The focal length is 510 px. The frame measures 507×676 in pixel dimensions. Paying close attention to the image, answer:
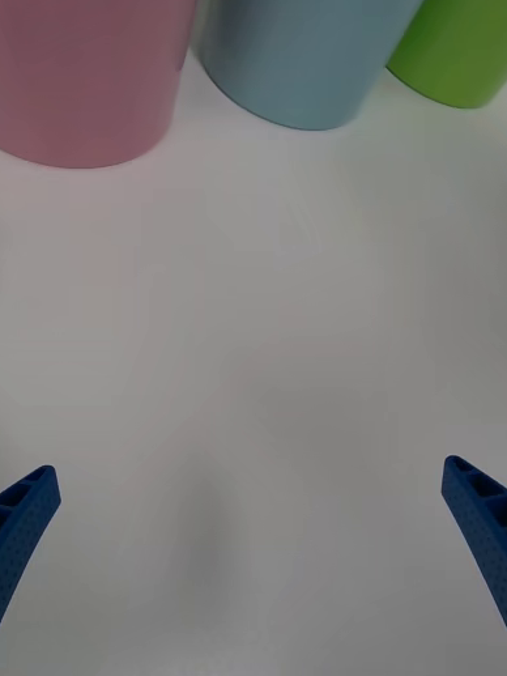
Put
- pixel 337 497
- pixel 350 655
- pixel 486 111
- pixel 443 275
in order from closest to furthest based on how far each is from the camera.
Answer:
pixel 350 655 → pixel 337 497 → pixel 443 275 → pixel 486 111

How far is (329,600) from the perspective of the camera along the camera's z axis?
0.25 metres

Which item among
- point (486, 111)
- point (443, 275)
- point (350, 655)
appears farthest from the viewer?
point (486, 111)

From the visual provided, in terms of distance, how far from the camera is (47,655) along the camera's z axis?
0.21 metres

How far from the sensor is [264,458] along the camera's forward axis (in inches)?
10.71

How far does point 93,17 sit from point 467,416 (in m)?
0.30

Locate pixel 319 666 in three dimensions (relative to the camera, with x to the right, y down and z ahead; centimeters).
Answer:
(3.0, 14.9, 23.3)

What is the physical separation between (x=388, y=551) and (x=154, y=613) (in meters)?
0.12

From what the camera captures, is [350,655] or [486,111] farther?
[486,111]

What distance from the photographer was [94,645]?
214mm

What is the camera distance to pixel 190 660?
22.0 cm

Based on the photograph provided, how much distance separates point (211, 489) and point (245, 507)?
0.02m

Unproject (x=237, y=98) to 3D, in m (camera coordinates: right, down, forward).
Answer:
(-0.013, -0.192, 0.408)

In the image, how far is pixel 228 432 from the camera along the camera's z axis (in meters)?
0.27

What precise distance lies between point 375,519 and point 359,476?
2.3 centimetres

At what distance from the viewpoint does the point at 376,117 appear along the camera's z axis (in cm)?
46.1

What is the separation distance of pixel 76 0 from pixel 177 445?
0.22 meters

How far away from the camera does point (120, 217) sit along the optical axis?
325mm

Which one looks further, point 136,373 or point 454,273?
point 454,273

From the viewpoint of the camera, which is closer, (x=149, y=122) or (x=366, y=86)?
(x=149, y=122)

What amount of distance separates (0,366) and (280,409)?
148 mm

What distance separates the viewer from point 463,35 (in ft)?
1.45

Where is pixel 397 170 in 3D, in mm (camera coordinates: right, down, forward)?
(122, -142, 431)
